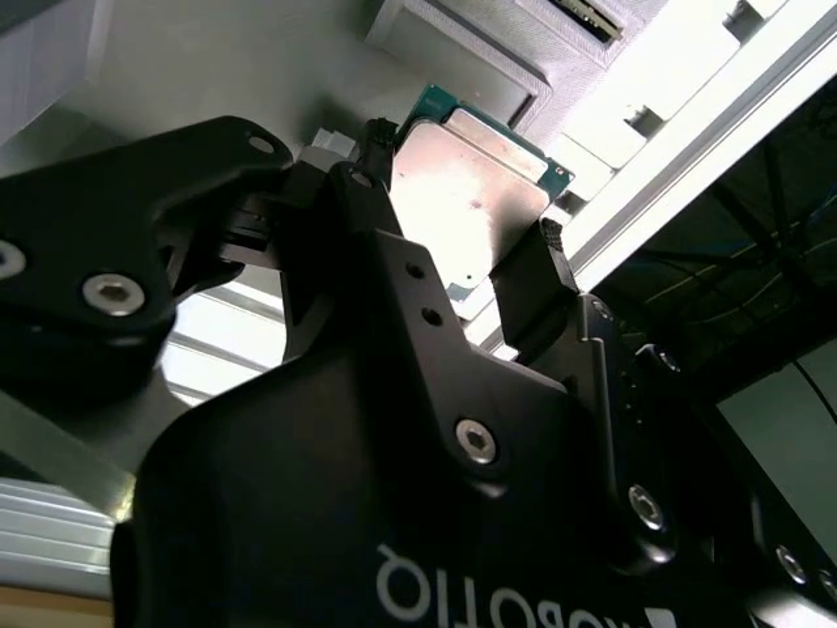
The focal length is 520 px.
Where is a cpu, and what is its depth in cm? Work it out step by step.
Location: (474, 183)
Endpoints: (394, 156), (515, 244)
Size in the image = √((515 - 394)² + (244 - 156)²) = 150 px
True size ≈ 4.5 cm
Depth = focal length × true size / size in the image = 520 × 4.5 / 150 = 15.6 cm
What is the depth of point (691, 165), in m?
0.201
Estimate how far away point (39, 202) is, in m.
0.071
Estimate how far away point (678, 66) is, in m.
0.177
